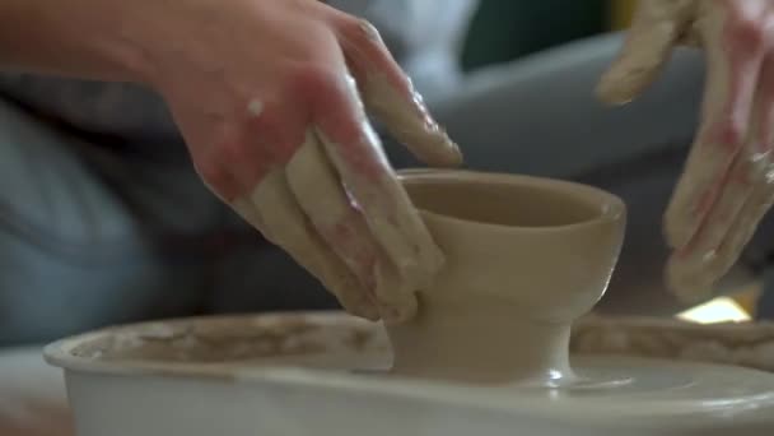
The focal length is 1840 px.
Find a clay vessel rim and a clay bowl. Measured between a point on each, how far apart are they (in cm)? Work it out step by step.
Clay vessel rim: pixel (558, 186), depth ~ 81.9 cm
Clay bowl: pixel (507, 274), depth ~ 77.0 cm
Difference across the image ~ 4.6 cm
Depth difference = 81.9 - 77.0 = 4.9 cm
Distance = sqrt(difference across the image**2 + depth difference**2) = sqrt(4.6**2 + 4.9**2) = 6.7 cm
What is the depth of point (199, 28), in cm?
78.4
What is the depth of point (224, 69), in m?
0.768
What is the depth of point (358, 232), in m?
0.749
